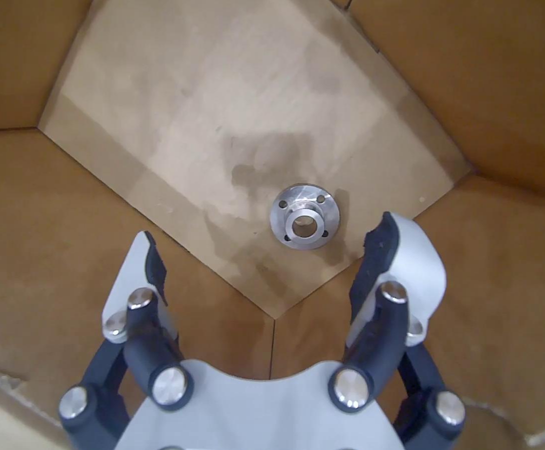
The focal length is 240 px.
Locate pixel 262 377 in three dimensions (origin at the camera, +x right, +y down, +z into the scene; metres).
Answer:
(-0.009, 0.122, 0.189)

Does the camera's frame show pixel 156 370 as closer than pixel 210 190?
Yes

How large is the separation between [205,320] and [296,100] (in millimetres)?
181

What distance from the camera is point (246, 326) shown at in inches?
8.48

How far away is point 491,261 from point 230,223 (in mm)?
181

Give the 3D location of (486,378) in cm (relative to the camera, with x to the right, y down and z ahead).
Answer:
(8.7, 6.3, 9.0)

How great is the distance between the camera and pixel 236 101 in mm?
172

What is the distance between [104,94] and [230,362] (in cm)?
22.9

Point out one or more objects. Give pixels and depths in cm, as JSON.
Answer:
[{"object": "flange", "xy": [305, 216], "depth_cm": 19.7}, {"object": "box", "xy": [484, 93], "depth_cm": 10.4}]

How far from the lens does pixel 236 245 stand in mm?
220

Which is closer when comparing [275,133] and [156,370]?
[156,370]

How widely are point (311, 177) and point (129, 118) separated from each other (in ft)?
0.498

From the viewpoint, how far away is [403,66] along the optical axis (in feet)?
0.468

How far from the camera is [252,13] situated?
0.148 meters

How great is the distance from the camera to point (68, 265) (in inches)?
5.53

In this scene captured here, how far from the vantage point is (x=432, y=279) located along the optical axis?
0.083 meters

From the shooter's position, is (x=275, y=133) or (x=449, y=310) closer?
(x=449, y=310)

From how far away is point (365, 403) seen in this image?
0.176ft
